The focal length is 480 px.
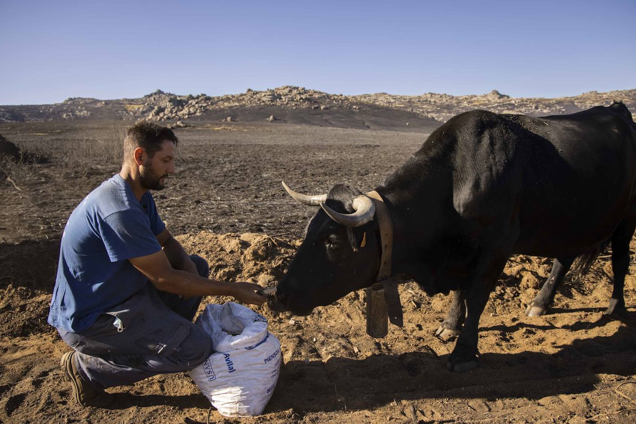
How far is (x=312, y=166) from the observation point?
1481 cm

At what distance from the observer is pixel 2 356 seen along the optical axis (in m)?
4.24

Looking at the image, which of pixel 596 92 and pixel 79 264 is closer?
pixel 79 264

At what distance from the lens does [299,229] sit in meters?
7.58

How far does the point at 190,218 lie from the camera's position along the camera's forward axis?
8.12 m

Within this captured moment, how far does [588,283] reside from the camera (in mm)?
6234

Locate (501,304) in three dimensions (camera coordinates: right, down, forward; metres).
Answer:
(2.18, 1.10, 5.69)

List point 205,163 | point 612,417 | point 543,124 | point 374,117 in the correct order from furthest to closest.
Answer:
1. point 374,117
2. point 205,163
3. point 543,124
4. point 612,417

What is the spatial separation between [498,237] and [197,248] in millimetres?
3712

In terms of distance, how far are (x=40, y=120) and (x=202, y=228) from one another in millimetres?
52120

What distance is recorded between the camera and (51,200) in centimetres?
934

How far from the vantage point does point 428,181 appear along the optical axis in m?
4.24

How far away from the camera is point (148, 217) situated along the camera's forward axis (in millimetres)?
3688

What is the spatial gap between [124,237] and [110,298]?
48cm

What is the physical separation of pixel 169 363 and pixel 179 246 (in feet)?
3.47

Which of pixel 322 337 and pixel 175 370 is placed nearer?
pixel 175 370

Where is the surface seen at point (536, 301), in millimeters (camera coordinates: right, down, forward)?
(2492, 1023, 5439)

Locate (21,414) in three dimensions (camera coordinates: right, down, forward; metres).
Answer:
(-2.06, 1.41, 3.36)

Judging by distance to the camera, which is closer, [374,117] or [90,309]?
[90,309]

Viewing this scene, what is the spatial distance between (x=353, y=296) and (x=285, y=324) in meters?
0.93

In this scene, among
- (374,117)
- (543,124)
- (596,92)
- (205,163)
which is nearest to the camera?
(543,124)

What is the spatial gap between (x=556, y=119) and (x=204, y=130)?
29578mm

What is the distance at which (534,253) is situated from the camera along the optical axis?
4852 mm
